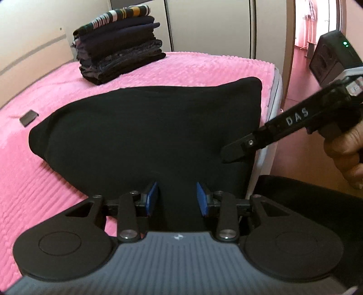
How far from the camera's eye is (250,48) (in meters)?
1.30

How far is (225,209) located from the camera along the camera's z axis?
86 millimetres

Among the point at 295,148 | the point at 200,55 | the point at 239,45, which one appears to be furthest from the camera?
the point at 239,45

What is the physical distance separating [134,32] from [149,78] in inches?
11.15

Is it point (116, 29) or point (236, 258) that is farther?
point (116, 29)

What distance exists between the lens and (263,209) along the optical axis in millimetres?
79

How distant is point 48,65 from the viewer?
3.860ft

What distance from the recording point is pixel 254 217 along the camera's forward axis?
0.08 m

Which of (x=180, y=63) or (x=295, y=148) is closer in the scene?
(x=180, y=63)

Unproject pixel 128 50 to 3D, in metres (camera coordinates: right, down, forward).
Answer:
(-0.224, -0.426, 0.603)

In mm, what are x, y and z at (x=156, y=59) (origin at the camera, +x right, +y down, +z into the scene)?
(-113, -424, 693)

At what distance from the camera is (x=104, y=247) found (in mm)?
53

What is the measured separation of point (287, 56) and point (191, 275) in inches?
67.46

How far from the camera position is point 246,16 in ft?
3.57

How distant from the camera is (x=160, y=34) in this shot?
1.59 meters

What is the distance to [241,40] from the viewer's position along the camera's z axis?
128.6 centimetres

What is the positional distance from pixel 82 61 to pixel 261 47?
4.855 feet

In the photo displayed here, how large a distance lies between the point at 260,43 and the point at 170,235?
1.72m

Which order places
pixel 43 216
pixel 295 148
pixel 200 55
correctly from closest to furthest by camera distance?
pixel 43 216
pixel 200 55
pixel 295 148

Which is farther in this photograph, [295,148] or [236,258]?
[295,148]

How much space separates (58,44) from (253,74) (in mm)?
1924

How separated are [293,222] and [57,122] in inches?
13.35

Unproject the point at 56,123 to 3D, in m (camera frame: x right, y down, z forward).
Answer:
(-0.222, -0.050, 0.241)
